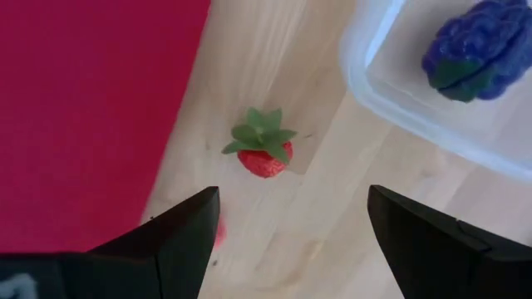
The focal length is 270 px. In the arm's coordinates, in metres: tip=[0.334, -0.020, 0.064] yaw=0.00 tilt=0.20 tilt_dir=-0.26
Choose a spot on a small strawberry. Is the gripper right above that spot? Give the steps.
Small strawberry: at (261, 144)
Going straight down, the gripper lands at: (270, 151)
Offset right in the image: about -0.004 m
Offset up in the image: about 0.003 m
Image right, in the arm's axes = (cos(yaw), sin(yaw)) = (cos(0.00), sin(0.00)) = (1.000, 0.000)
Image up, in the arm's axes = (-sin(yaw), cos(yaw)) = (0.000, 1.000)
Move = offset right * image right + offset up * image up = -0.004 * (1.000, 0.000) + 0.003 * (0.000, 1.000) = (-0.004, 0.003) m
Target = tip + move = (0.334, -0.020) + (-0.004, 0.003) = (0.330, -0.017) m
Length of the move = sqrt((-0.004)^2 + 0.003^2) = 0.005 m
Lined up (within 0.02 m)? 0.005 < 0.02, so yes
